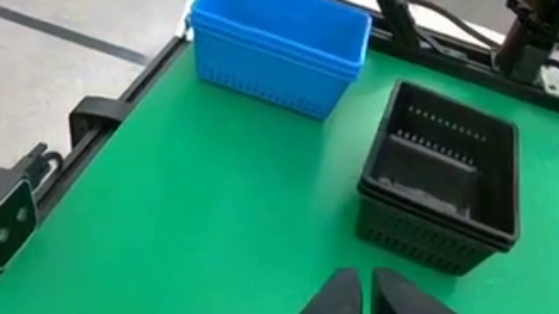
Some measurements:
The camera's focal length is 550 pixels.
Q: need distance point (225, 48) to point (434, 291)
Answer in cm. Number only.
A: 26.3
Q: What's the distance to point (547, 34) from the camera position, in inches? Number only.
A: 24.0
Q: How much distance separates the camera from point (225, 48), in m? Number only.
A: 0.481
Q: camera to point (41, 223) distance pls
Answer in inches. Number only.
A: 13.9
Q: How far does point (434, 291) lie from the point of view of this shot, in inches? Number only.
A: 14.9
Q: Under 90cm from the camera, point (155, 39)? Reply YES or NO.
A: NO.
